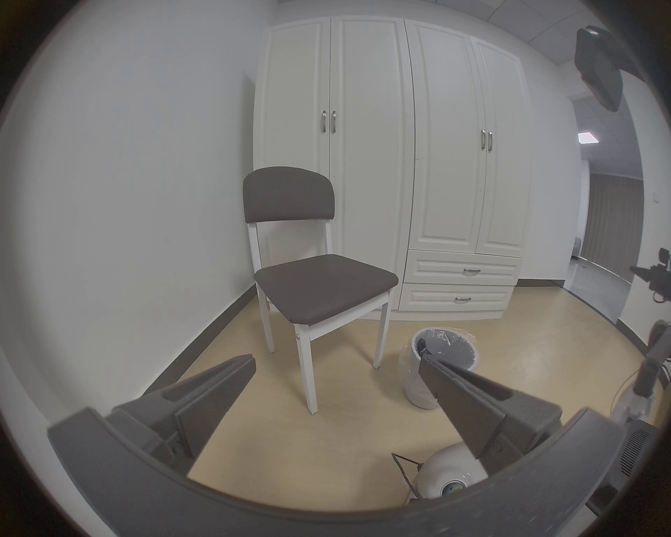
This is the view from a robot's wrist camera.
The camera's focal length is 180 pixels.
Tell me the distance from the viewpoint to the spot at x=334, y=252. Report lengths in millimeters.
927 millimeters
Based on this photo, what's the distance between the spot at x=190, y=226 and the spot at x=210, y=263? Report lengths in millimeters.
229 millimeters
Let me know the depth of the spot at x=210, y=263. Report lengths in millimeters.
848 millimeters
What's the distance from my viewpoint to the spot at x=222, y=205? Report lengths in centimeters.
89.8 centimeters
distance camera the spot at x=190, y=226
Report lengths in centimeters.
69.2 centimeters
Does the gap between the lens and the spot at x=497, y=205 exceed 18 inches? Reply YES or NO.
YES
